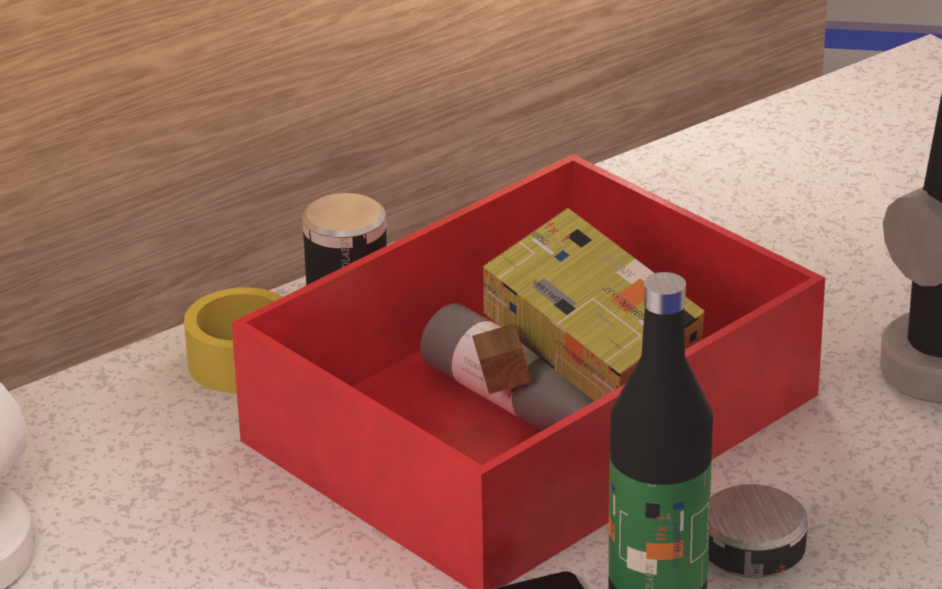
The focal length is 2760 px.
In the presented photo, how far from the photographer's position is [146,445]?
7.694ft

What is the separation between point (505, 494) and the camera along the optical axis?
6.986ft

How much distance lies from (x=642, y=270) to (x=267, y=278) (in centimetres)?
58.3

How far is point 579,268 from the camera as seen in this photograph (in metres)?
2.32

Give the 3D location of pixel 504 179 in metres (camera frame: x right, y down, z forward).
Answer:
(0.035, -0.122, 2.923)

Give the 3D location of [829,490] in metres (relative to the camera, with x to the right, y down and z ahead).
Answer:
(0.295, 0.161, 2.275)

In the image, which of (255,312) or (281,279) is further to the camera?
(281,279)

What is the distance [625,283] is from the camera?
7.565 feet

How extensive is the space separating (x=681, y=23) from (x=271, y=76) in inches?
20.80

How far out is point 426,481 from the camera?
7.081 feet

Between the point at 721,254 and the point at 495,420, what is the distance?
0.25 m

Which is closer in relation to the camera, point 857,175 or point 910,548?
point 910,548

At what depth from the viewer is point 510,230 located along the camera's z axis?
2.48m

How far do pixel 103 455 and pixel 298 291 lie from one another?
21.6cm

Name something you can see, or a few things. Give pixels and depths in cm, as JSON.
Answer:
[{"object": "box", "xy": [576, 302], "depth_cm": 229.1}, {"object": "can", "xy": [756, 531], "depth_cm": 217.2}]

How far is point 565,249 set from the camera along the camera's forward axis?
7.652 ft

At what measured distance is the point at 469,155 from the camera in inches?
113.28

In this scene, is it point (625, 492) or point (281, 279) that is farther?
point (281, 279)
